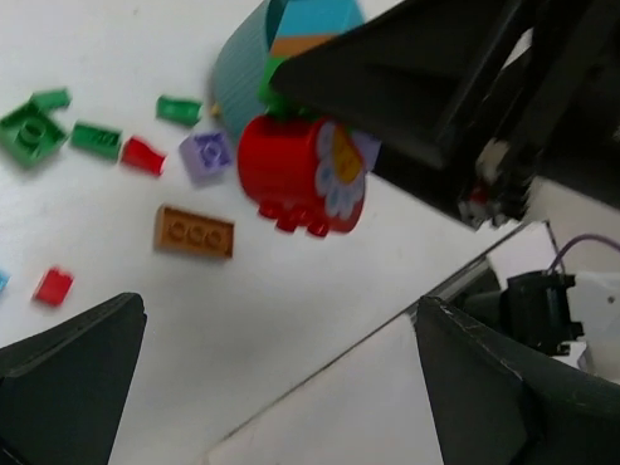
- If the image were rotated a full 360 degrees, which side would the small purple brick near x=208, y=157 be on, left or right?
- Left.
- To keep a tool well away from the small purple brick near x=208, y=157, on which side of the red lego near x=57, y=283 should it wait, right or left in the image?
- Left.
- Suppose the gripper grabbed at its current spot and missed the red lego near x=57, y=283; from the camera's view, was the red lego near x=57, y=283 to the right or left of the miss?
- Left.
